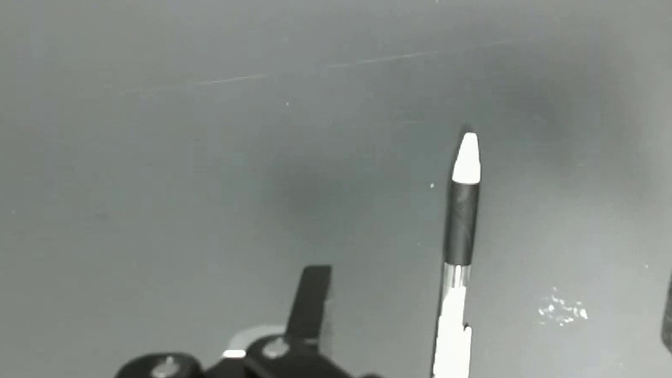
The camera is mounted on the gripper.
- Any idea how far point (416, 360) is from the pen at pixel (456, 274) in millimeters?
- 45 millimetres
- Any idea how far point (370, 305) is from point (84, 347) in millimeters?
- 145 millimetres
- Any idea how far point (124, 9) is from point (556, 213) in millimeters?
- 200 millimetres
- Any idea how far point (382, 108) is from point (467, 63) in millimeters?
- 39 millimetres
